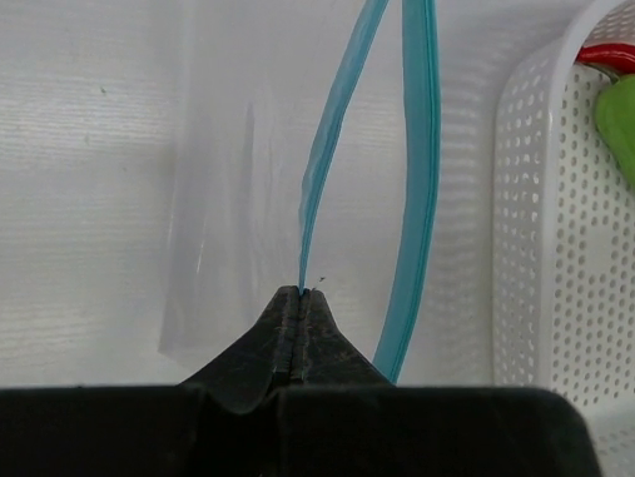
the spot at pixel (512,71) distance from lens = 33.7 centimeters
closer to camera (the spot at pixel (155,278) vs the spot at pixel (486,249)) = the spot at pixel (155,278)
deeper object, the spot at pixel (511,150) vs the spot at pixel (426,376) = the spot at pixel (426,376)
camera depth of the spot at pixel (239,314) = 31.7 centimeters
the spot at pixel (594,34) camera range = 32.4 centimeters
